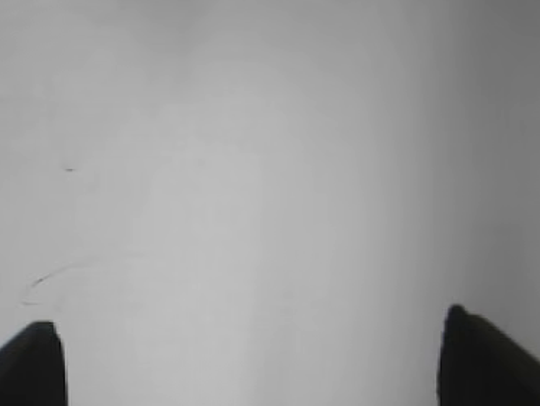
<question>farther from camera: pixel (409, 298) or pixel (41, 6)?</question>
<answer>Pixel (409, 298)</answer>
<question>At what distance from the camera does pixel (114, 152) appear (cm)?</question>
<answer>About 24.5 cm</answer>
<question>Tell me how far into the scene pixel (348, 117) sits, measured from the camera. In cm, please.</question>
<answer>About 24.0 cm</answer>
<question>For this image, determine the depth of pixel (445, 221). In cm, please.</question>
<answer>About 25.2 cm</answer>
<question>Estimate how far from the lens pixel (409, 162) is. In cm, please.</question>
<answer>About 24.5 cm</answer>
<question>Give me the range from the camera to pixel (103, 203). In cm, please.</question>
<answer>About 25.1 cm</answer>
